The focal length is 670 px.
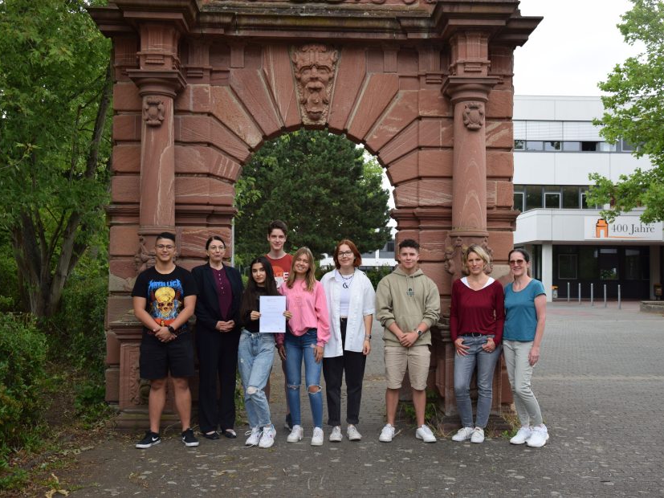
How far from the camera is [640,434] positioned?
23.5 feet

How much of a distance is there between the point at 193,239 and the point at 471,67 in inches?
145

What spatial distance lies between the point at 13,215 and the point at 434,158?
608cm

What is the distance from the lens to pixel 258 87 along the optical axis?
7937 millimetres

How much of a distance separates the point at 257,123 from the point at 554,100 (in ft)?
106

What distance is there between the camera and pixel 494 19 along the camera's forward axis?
7341 mm

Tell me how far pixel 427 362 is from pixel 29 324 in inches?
173

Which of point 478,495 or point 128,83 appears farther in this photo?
point 128,83

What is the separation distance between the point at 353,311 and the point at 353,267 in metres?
0.47

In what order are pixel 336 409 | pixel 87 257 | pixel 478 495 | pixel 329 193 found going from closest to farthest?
pixel 478 495 < pixel 336 409 < pixel 87 257 < pixel 329 193

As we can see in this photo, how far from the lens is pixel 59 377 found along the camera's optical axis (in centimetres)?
1025

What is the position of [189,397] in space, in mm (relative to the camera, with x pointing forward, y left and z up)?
(6706, 1413, -1473)

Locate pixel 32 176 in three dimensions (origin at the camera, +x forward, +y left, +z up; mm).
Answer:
(10161, 4511, 1094)

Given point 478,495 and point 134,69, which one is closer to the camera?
point 478,495

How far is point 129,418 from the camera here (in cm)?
704

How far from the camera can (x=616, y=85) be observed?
78.5 ft

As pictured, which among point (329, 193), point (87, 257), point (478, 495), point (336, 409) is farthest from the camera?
point (329, 193)

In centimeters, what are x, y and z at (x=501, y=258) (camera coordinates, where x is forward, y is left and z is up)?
(790, -198, -11)

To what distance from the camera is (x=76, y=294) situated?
1240 centimetres

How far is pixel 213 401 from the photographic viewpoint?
682 cm

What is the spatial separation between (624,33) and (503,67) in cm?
1948

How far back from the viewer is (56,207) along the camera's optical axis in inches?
447

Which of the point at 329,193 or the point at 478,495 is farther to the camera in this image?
the point at 329,193
